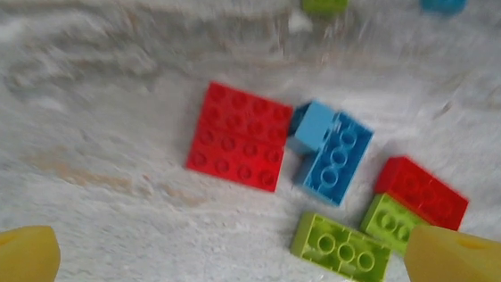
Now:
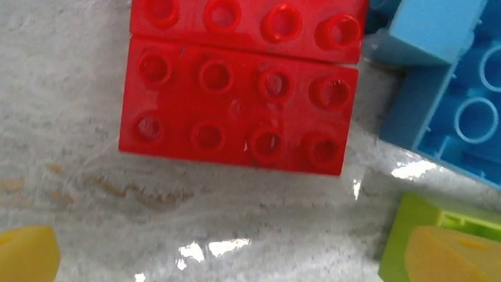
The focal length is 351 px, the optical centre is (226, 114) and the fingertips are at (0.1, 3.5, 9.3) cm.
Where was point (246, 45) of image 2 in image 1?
[242, 133]
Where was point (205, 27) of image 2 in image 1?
[228, 124]
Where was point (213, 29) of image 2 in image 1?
[231, 125]
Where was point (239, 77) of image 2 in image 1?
[238, 145]
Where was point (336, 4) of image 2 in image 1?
[277, 124]
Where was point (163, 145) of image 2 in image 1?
[206, 168]
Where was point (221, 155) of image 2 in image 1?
[228, 175]
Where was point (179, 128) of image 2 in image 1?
[213, 161]
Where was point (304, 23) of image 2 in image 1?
[264, 129]
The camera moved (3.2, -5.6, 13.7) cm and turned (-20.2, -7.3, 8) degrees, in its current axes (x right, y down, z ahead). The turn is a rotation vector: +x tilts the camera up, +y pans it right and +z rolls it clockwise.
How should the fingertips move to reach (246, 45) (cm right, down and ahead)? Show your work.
Same point in image 1: (242, 133)
Lens distortion: small
Without the rotation = (242, 133) rotated by (20.2, 7.3, -8) degrees = (283, 0)
Disparity in y = 0 - 45 = -45 px
Pixels from centre = 0 - 114 = -114 px
Depth = (focal length · move down - pixels from centre · move ahead) / disparity = (351 · (-5.6) - (-114) · 13.7) / (-45) = (-1965.6 - (-1561.8)) / (-45) = -403.8 / (-45) = 9.0 cm
Right of the camera = (x - centre x) · depth / focal length = (246 - 226) · 9.0 / 351 = 0.5 cm
Down from the camera = (y - centre y) · depth / focal length = (45 - 114) · 9.0 / 351 = -1.8 cm
From the fingertips = (right, down, depth) - fingertips = (0.5, -1.8, 9.0) - (0.1, 3.5, 9.3) = (0.4, -5.3, -0.3) cm
If I closed now, would that point be between the fingertips? no
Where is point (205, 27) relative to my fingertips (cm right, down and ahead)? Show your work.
Same point in image 1: (228, 124)
Lens distortion: small
Without the rotation = (228, 124) rotated by (20.2, 7.3, -8) degrees = (267, -8)
Disparity in x = 267 - 205 = 62 px
Pixels from centre = 267 - 226 = 41 px
Depth = (focal length · move right - pixels from centre · move ahead) / disparity = (351 · 3.2 - 41 · 13.7) / 62 = (1123.2 - 561.7) / 62 = 561.5 / 62 = 9.1 cm
Right of the camera = (x - centre x) · depth / focal length = (205 - 226) · 9.1 / 351 = -0.5 cm
Down from the camera = (y - centre y) · depth / focal length = (27 - 114) · 9.1 / 351 = -2.3 cm
From the fingertips = (right, down, depth) - fingertips = (-0.5, -2.3, 9.1) - (0.1, 3.5, 9.3) = (-0.6, -5.8, -0.2) cm
If I closed now, would that point be between the fingertips? no
